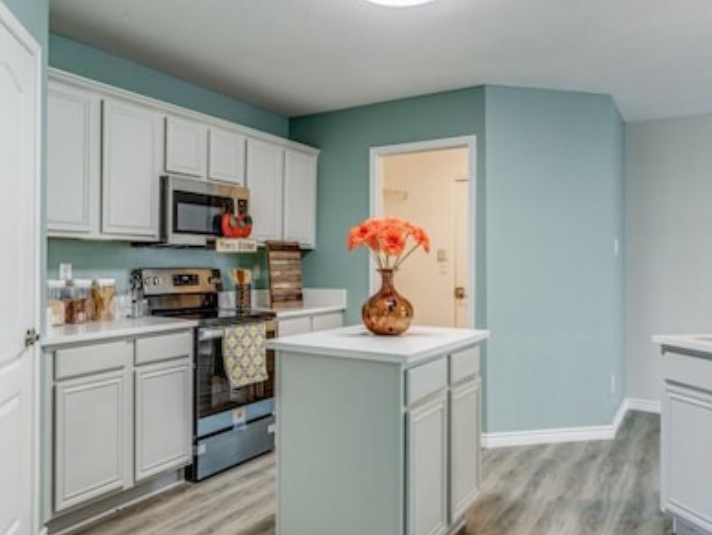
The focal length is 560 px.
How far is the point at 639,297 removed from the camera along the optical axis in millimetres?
4999

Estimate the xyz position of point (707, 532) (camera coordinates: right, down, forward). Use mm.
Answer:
(1488, 1118, 2424)

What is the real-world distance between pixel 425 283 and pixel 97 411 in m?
3.89

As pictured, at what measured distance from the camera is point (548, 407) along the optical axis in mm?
4093

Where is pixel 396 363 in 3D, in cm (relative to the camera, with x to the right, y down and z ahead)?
(14, 34, 200)

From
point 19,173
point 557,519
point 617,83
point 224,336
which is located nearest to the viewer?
point 19,173

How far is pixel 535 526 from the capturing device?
274 cm

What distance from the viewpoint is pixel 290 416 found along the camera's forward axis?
2.26 m

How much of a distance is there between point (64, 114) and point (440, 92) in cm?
256

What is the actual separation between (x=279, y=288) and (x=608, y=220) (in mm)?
2569

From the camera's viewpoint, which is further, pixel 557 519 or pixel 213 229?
pixel 213 229

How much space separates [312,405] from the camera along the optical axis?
7.22 feet

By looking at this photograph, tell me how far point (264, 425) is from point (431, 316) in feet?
8.87

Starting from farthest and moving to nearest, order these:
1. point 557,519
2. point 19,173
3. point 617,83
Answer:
point 617,83 > point 557,519 > point 19,173

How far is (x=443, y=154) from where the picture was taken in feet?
19.3

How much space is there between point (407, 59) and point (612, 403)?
2987mm

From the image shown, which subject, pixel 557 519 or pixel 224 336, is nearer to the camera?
pixel 557 519

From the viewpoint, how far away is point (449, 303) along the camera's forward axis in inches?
230

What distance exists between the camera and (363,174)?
14.9 ft

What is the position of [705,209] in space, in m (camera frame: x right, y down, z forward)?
(2.92, -0.49, 4.73)

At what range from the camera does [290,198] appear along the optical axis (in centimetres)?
450

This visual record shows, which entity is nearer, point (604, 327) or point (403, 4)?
point (403, 4)

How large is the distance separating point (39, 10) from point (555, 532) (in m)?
3.32
